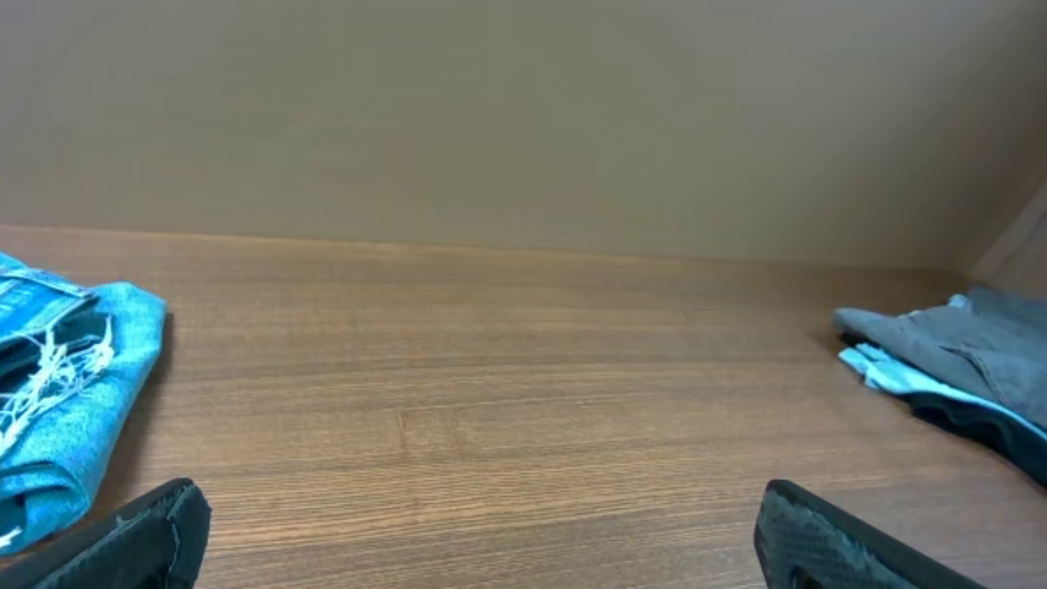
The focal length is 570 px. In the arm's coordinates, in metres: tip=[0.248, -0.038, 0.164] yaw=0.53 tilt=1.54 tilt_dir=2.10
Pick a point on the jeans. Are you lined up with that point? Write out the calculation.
Jeans: at (39, 346)
Spot straight below the gripper: below the picture
Gap right in the picture ~ -0.221 m
Gap up in the picture ~ 0.188 m
Picture right, in the arm's axes = (cos(yaw), sin(yaw)) = (cos(0.53), sin(0.53)) = (0.863, 0.506)
Picture up, in the arm's axes = (-sin(yaw), cos(yaw)) = (-0.506, 0.863)
Move = gap right * picture right + gap up * picture up = -0.221 * (0.863, 0.506) + 0.188 * (-0.506, 0.863) = (-0.286, 0.050) m
Target = tip + move = (0.248, -0.038) + (-0.286, 0.050) = (-0.038, 0.012) m
Distance to move = sqrt((-0.286)**2 + 0.050**2) = 0.290 m
Lined up (within 0.02 m)? 0.290 >= 0.02, so no
